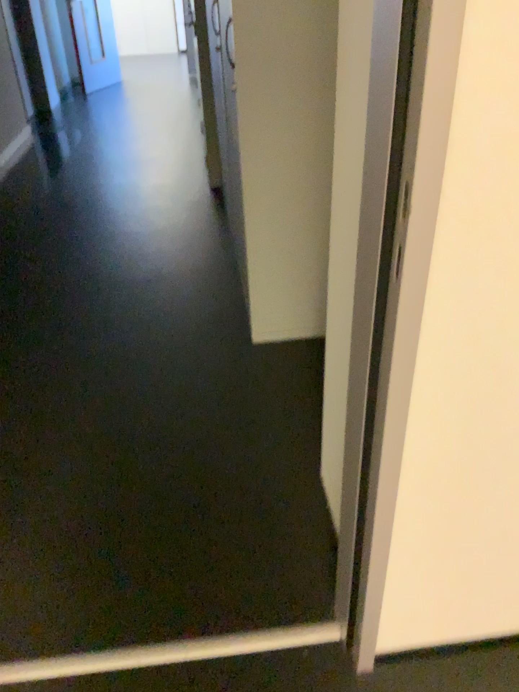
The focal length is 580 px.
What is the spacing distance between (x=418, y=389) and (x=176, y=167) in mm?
4159

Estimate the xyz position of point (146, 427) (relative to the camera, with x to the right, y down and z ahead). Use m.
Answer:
(-0.38, 0.30, 1.97)

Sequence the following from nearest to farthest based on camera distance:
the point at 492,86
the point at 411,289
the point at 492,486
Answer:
1. the point at 492,86
2. the point at 411,289
3. the point at 492,486

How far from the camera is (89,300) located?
8.98 ft

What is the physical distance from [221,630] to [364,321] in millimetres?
871

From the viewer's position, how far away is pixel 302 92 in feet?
6.17

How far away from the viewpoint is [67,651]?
1.31m

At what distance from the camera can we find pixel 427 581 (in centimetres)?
108

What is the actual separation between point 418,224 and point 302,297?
1.61 m

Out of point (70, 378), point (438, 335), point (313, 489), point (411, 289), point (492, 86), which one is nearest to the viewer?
point (492, 86)

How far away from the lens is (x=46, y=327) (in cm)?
254

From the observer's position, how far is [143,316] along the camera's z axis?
2598mm

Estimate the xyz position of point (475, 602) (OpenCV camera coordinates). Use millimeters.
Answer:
(428, 520, 1146)

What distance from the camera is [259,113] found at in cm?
188

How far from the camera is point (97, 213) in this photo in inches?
148

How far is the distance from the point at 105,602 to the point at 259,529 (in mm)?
428

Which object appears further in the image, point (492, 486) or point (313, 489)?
point (313, 489)

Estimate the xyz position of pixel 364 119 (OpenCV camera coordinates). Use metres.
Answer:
(0.14, -0.30, 0.78)

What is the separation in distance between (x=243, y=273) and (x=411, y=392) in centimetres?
151

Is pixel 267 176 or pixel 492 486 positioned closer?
pixel 492 486

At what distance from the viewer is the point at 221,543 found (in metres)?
1.55

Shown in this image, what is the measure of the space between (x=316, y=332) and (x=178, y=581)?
122 centimetres

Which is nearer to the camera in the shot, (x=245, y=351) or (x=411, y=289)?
(x=411, y=289)
